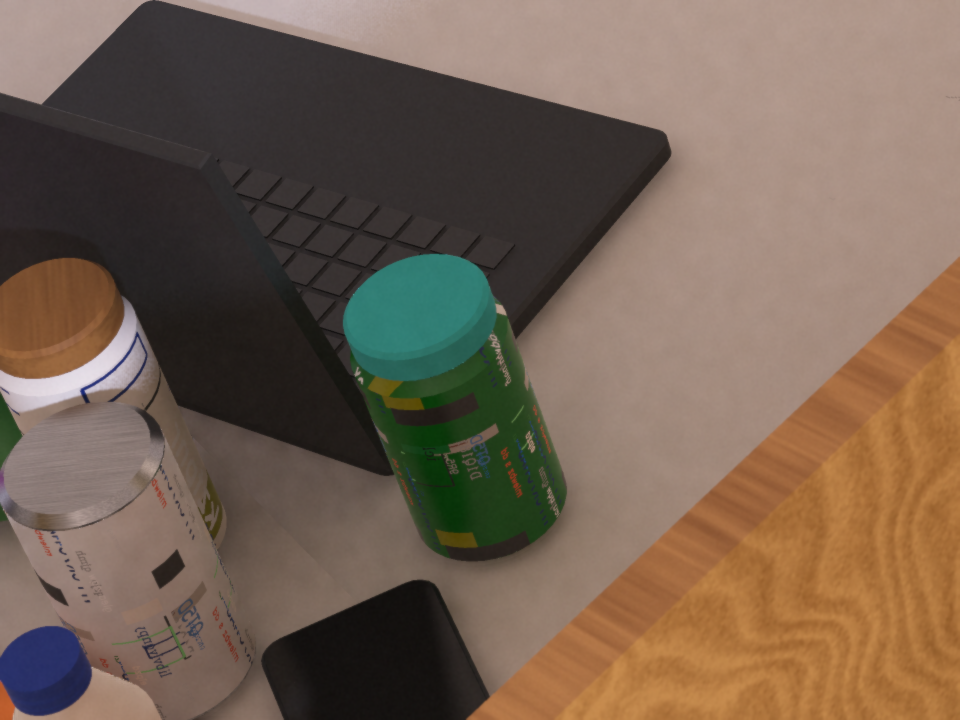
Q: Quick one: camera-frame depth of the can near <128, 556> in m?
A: 1.36m
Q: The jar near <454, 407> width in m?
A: 0.06m
